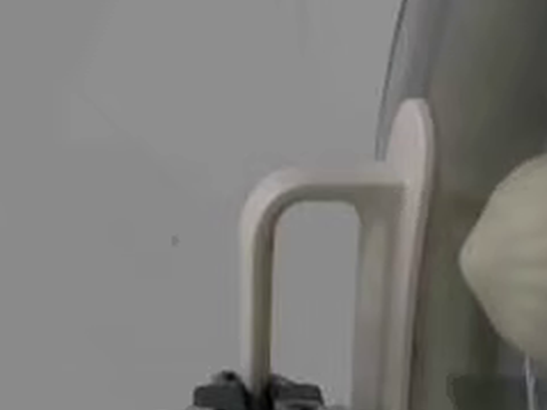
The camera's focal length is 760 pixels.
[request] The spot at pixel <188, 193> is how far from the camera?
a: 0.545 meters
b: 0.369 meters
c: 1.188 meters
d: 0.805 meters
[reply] a
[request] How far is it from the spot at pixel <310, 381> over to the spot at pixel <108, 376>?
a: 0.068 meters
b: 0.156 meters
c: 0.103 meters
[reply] b
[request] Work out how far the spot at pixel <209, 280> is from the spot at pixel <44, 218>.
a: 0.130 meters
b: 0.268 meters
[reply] a
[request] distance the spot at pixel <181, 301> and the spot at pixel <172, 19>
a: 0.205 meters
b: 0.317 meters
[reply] a
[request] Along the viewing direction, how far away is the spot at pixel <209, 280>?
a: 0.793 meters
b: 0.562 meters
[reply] b
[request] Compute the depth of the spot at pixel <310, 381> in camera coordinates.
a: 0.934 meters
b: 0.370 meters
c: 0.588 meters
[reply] c
